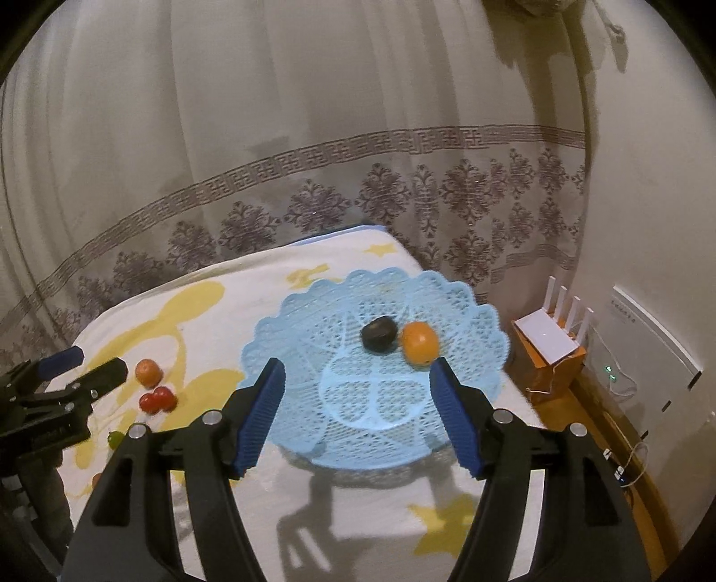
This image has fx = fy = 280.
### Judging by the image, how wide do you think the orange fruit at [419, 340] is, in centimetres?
I'd put it at 3.3 cm.

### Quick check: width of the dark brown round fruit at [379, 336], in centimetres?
Best guess: 3.8 cm.

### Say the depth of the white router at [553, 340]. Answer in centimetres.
About 73.4 cm.

